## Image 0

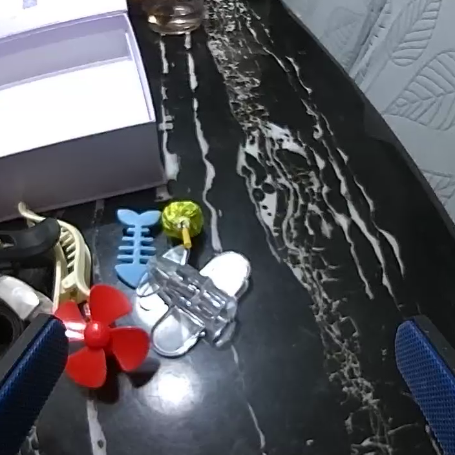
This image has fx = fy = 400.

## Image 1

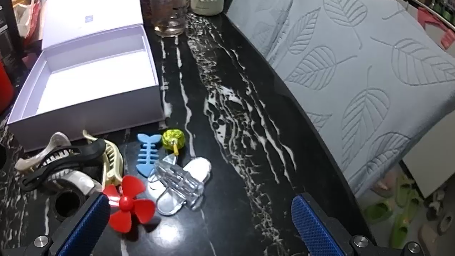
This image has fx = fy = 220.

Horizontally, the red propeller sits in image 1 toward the left.
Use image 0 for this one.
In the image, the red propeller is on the left.
